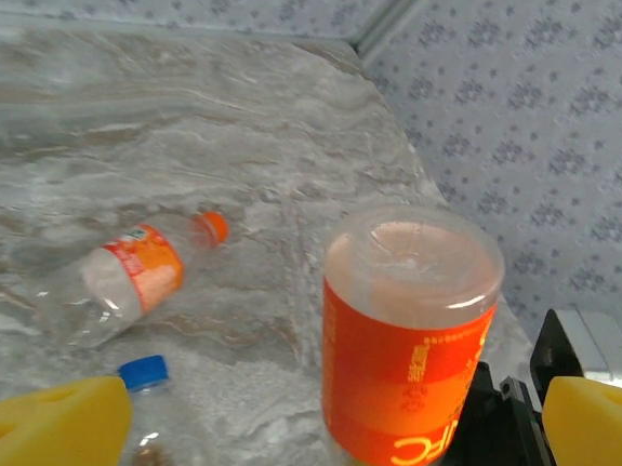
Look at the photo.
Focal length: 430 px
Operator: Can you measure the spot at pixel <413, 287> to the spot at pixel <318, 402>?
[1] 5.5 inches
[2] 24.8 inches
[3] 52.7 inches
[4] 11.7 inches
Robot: [4]
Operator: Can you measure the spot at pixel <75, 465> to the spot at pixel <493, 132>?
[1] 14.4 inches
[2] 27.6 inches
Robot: [2]
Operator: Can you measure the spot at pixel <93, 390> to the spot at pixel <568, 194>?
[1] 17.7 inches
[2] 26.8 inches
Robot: [2]
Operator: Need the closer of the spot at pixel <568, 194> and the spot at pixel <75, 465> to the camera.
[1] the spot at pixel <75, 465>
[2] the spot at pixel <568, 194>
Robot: [1]
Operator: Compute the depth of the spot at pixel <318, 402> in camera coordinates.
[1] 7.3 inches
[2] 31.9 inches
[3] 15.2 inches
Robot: [3]
